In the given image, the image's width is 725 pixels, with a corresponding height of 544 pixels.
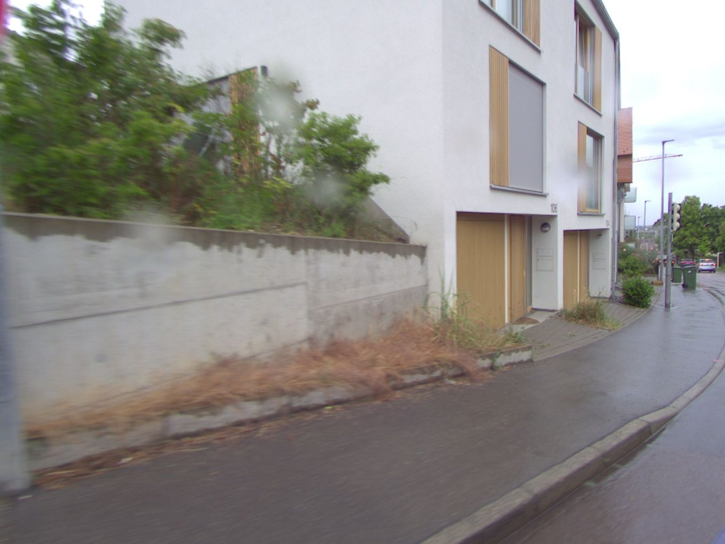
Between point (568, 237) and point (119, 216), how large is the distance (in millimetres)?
11207

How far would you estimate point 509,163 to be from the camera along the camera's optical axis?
8846 mm

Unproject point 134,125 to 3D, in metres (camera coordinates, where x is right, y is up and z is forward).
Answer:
(-1.81, 1.12, 3.83)

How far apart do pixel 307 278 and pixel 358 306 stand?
982 mm

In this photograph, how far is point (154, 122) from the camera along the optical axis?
155 inches

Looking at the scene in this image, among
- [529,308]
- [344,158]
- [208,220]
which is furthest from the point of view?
[529,308]

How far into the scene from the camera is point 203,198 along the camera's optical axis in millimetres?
4678

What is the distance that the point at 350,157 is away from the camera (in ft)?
20.0

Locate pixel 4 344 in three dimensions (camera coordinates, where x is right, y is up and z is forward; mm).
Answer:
(-2174, -421, 2995)

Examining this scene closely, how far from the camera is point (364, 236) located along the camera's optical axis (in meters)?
6.64

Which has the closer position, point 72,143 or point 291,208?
point 72,143

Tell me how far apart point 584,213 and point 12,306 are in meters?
12.7

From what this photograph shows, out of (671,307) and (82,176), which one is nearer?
(82,176)

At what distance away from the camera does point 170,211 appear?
184 inches

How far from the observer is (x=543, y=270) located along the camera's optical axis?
11.3m

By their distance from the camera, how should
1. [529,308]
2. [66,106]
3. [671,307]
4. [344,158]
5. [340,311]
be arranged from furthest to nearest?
[671,307], [529,308], [344,158], [340,311], [66,106]

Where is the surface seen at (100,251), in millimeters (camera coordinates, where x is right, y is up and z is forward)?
(-1845, 140, 3427)

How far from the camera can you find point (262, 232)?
511 cm

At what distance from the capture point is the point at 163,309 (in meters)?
3.82

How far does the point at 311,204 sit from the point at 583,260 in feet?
35.3

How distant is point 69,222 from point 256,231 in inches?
77.5

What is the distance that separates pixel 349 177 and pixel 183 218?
2184 mm

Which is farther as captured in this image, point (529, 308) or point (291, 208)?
point (529, 308)
